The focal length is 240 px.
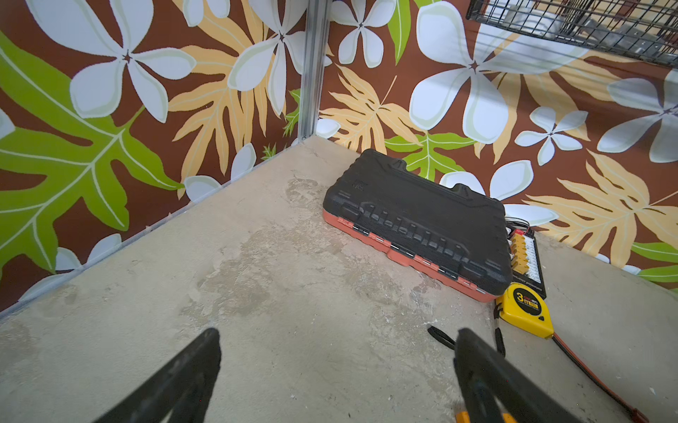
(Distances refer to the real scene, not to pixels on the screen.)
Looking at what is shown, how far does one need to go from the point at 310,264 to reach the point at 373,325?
0.11m

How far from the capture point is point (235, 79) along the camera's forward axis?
0.40 metres

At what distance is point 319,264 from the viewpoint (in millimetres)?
326

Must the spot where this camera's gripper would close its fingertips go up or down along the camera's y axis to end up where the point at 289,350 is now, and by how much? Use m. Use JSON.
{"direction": "down", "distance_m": 0.086}

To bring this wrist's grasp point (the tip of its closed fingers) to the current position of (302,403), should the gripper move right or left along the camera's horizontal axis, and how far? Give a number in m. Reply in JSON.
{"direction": "left", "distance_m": 0.031}

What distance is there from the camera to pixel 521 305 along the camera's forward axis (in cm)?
30.4

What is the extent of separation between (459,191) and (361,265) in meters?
0.22

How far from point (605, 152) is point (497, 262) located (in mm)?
312

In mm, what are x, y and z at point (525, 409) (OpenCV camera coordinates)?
(49, 49, 61)

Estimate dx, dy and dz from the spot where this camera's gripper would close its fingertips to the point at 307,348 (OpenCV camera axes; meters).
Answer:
(-0.031, 0.086, 0.155)

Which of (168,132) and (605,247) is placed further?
(605,247)

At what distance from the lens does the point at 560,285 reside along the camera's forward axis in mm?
378

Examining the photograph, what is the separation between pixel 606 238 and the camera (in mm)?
458

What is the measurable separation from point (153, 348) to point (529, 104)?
2.049ft

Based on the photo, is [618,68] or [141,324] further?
[618,68]

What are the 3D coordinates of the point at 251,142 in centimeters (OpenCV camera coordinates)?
(-18.0, -12.9, 49.8)

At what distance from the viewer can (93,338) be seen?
22.2 cm

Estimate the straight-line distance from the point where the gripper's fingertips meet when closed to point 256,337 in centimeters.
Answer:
18.9

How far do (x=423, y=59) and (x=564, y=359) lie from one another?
49.0 cm

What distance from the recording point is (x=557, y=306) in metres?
0.35

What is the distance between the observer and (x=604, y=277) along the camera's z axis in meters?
0.41

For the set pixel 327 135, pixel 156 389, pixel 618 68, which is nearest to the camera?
pixel 156 389

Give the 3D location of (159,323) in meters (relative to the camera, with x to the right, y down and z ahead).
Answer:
(-0.180, 0.109, 0.241)

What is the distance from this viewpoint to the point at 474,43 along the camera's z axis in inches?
16.43

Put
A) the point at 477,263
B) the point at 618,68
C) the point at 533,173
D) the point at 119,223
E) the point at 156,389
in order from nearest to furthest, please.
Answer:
the point at 156,389, the point at 477,263, the point at 119,223, the point at 618,68, the point at 533,173

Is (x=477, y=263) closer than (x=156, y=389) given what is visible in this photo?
No

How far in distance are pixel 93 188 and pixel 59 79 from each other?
0.11m
